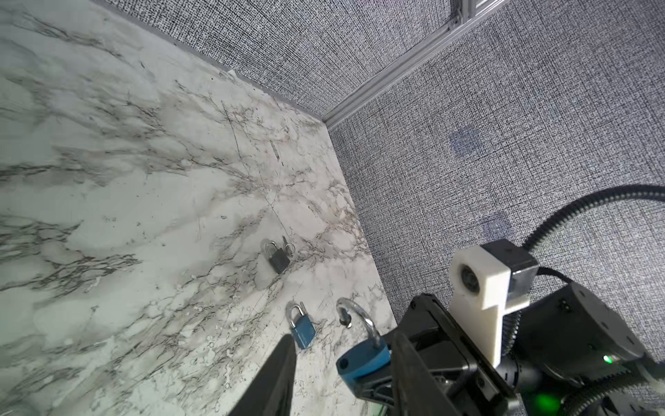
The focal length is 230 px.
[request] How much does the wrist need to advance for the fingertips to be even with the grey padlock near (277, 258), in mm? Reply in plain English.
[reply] Approximately 251 millimetres.
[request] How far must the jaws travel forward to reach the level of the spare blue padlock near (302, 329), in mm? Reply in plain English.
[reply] Looks like 192 millimetres.
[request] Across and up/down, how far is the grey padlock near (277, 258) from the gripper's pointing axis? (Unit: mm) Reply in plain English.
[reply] Aligning the claw with the grey padlock near (277, 258) in gripper coordinates takes 103 millimetres left and 147 millimetres down.
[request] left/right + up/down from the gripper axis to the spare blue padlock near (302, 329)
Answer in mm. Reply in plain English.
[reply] To center the spare blue padlock near (302, 329) on the tool axis, the gripper moves 60 millimetres left and 232 millimetres down.
